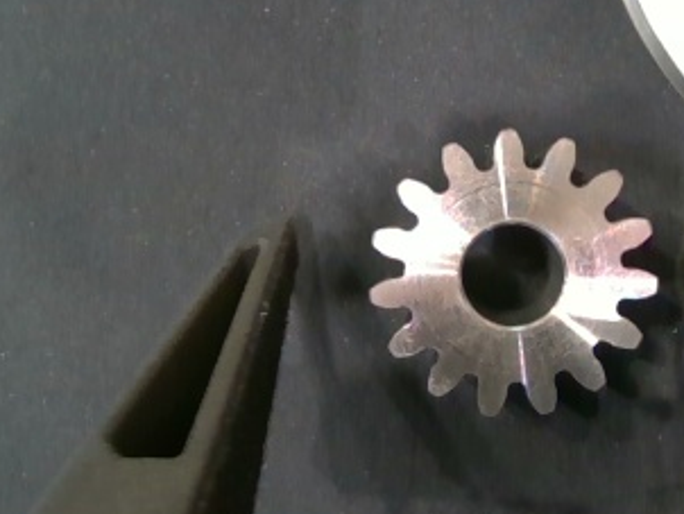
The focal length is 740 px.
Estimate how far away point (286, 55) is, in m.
0.13
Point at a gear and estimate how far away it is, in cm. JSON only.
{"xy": [513, 322], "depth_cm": 12.3}
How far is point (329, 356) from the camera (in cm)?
13.4
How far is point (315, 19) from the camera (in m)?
0.13
